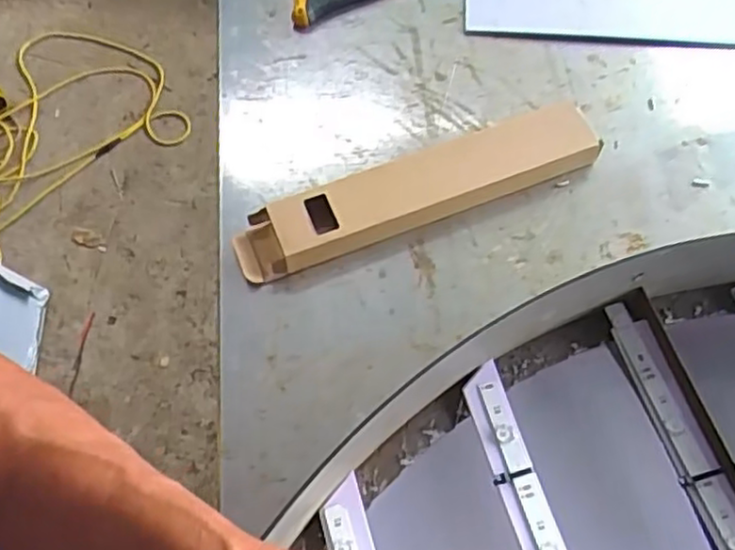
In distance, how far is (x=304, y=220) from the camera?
612 mm

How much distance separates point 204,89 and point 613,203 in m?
1.308

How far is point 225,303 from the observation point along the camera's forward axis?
61.3 centimetres

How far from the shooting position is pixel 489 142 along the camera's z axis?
0.660 meters

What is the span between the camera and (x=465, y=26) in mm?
759

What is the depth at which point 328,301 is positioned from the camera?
23.99 inches

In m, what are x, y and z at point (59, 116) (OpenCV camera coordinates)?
(-0.790, -0.408, 1.776)

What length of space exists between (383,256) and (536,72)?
0.281 m

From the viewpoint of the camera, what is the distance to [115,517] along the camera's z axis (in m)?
0.256

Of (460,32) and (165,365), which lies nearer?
(460,32)

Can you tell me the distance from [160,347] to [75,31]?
92.9 centimetres

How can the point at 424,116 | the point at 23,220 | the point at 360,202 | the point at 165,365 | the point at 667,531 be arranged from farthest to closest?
1. the point at 23,220
2. the point at 165,365
3. the point at 424,116
4. the point at 360,202
5. the point at 667,531

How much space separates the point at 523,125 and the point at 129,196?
1.122 metres

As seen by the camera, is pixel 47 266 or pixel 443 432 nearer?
pixel 443 432

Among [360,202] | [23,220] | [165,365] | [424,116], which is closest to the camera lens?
[360,202]

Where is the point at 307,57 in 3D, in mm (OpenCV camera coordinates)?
(-65, -235, 749)

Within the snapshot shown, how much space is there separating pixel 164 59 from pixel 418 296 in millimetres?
1385

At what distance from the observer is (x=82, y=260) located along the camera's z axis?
152.1cm

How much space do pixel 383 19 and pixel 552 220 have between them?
307mm

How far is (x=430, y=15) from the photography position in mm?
775

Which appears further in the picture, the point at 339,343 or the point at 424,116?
the point at 424,116

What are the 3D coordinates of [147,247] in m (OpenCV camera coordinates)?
(-0.490, -0.062, 1.540)

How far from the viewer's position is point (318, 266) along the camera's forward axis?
2.023ft
